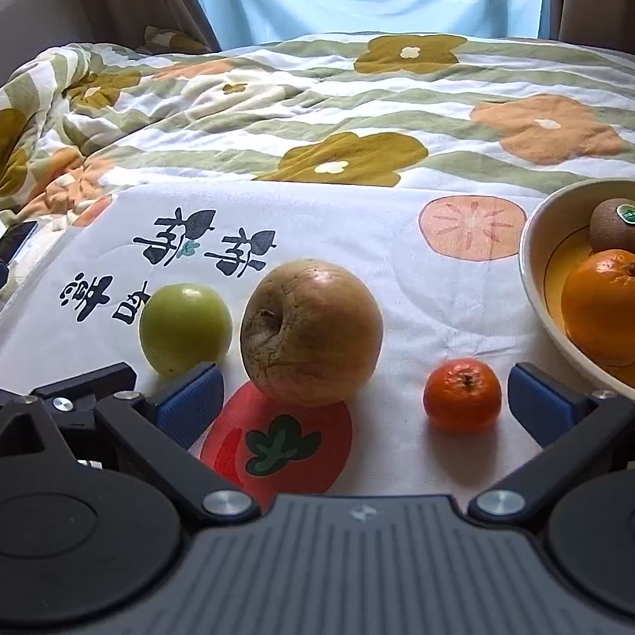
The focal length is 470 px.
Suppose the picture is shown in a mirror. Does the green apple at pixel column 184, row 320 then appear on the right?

yes

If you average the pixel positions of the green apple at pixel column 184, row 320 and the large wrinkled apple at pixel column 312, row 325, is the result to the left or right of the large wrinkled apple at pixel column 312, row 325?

left

